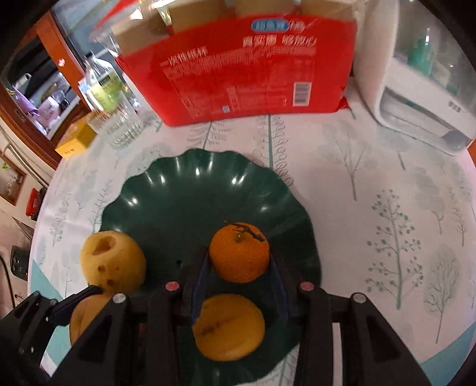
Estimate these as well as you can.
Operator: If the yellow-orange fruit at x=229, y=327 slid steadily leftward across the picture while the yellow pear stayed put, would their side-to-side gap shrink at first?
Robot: yes
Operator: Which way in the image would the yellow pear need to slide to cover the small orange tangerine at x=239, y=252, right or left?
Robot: right
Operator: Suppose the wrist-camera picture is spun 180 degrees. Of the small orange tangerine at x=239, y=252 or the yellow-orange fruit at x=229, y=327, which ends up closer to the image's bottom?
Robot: the small orange tangerine
